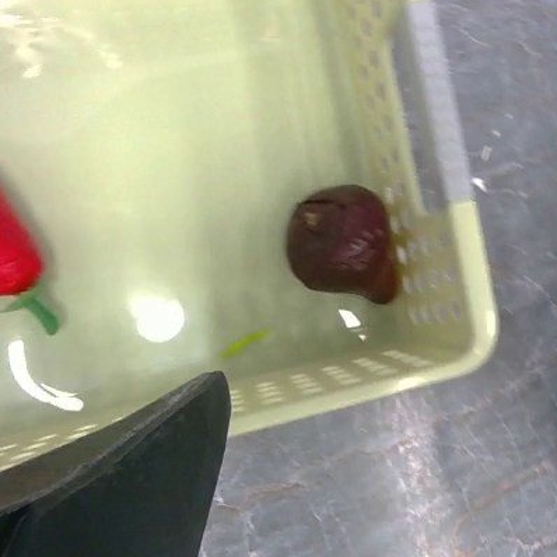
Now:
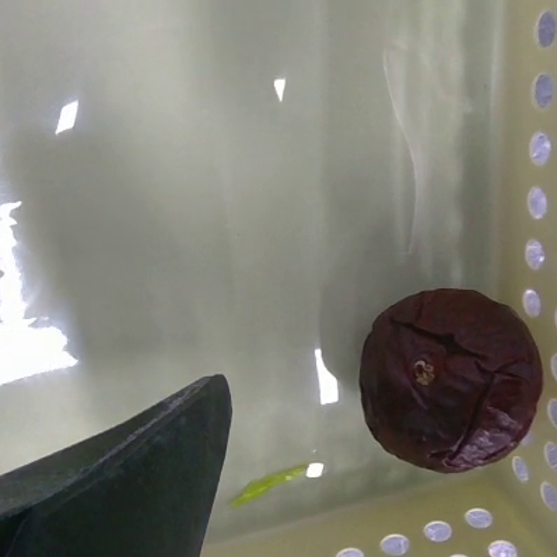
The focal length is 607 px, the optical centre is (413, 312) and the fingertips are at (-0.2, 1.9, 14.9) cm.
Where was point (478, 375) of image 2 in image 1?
[341, 212]
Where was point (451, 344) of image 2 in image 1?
[323, 202]
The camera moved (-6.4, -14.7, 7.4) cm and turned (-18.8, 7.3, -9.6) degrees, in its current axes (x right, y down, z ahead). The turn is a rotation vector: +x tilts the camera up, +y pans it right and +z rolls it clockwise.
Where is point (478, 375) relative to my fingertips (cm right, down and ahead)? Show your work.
Match in image 1: (341, 212)
Lens distortion: small
With the camera's turn undone = (341, 212) rotated by (18.8, -7.3, 9.6) degrees = (285, -38)
Disparity in y = -38 − 375 = -413 px
Pixels from centre = -38 − 312 = -350 px
Depth = (focal length × move down − pixels from centre × move ahead) / disparity = (607 × (-14.7) − (-350) × 7.4) / (-413) = (-8922.9 − (-2590)) / (-413) = -6332.9 / (-413) = 15.3 cm
Right of the camera = (x − centre x) × depth / focal length = (478 − 413) × 15.3 / 607 = 1.6 cm
Down from the camera = (y − centre y) × depth / focal length = (375 − 312) × 15.3 / 607 = 1.6 cm
Offset = (right, down, depth) − fingertips = (1.6, 1.6, 15.3) − (-0.2, 1.9, 14.9) = (1.8, -0.3, 0.4) cm
Between the fingers? yes
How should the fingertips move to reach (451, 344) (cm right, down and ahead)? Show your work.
Match in image 1: (323, 202)
Lens distortion: small
With the camera's turn undone = (323, 202) rotated by (18.8, -7.3, 9.6) degrees = (266, -55)
Disparity in y = -55 − 344 = -399 px
Pixels from centre = -55 − 312 = -367 px
Depth = (focal length × move down − pixels from centre × move ahead) / disparity = (607 × (-14.7) − (-367) × 7.4) / (-399) = (-8922.9 − (-2715.8)) / (-399) = -6207.1 / (-399) = 15.6 cm
Right of the camera = (x − centre x) × depth / focal length = (451 − 413) × 15.6 / 607 = 1.0 cm
Down from the camera = (y − centre y) × depth / focal length = (344 − 312) × 15.6 / 607 = 0.8 cm
Offset = (right, down, depth) − fingertips = (1.0, 0.8, 15.6) − (-0.2, 1.9, 14.9) = (1.2, -1.1, 0.7) cm
Between the fingers? maybe
